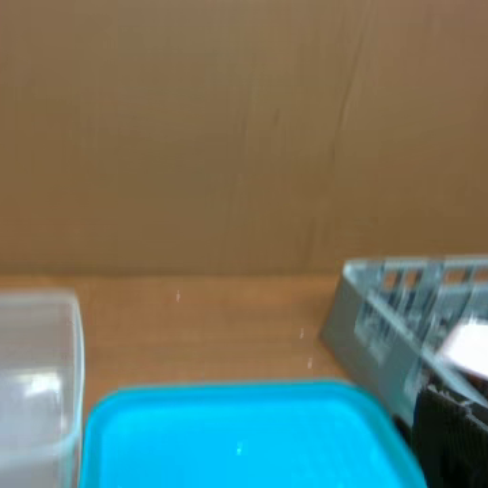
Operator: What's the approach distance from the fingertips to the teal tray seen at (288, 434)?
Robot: 24.3 cm.
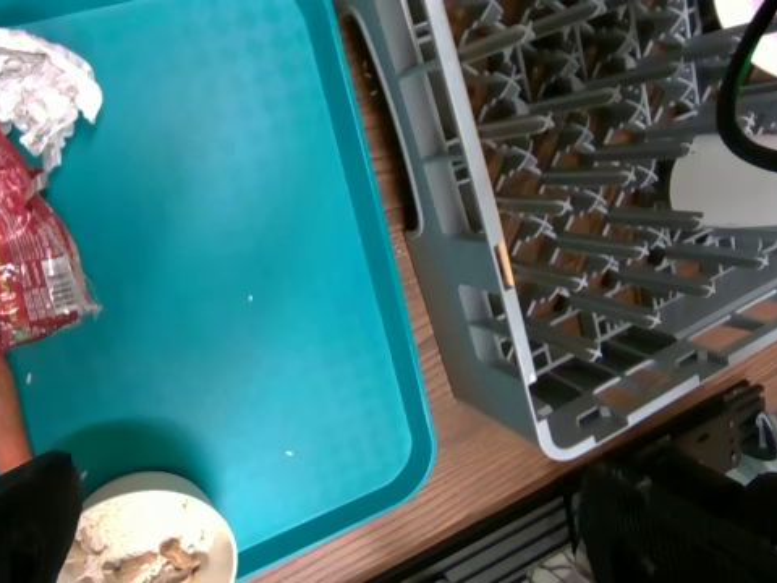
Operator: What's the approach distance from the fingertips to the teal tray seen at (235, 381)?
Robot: 23.8 cm.
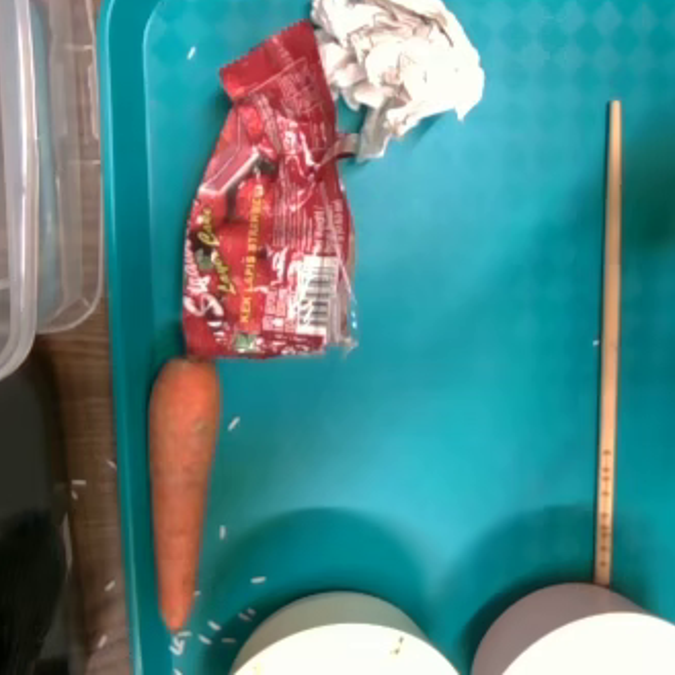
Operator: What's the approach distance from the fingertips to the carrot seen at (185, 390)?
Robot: 16.3 cm.
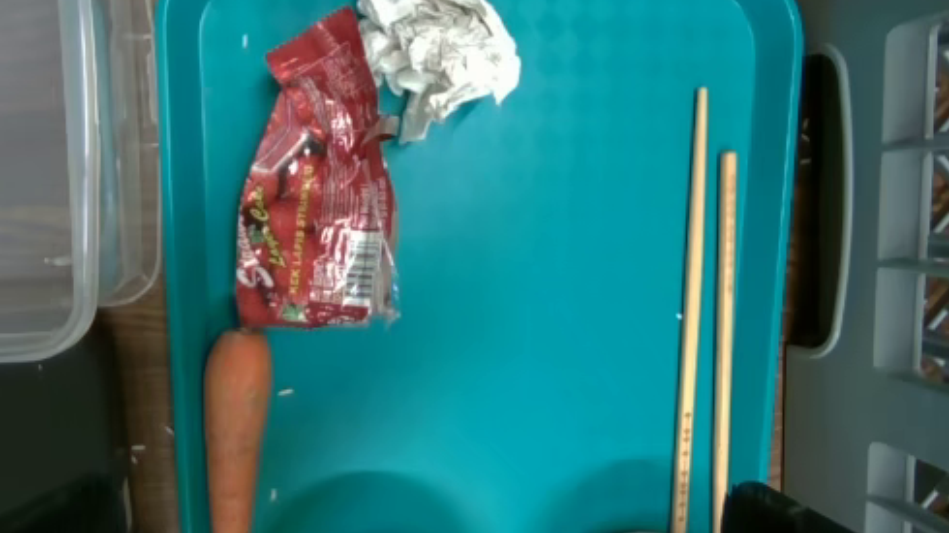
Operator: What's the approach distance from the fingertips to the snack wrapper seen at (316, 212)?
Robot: 19.2 cm.
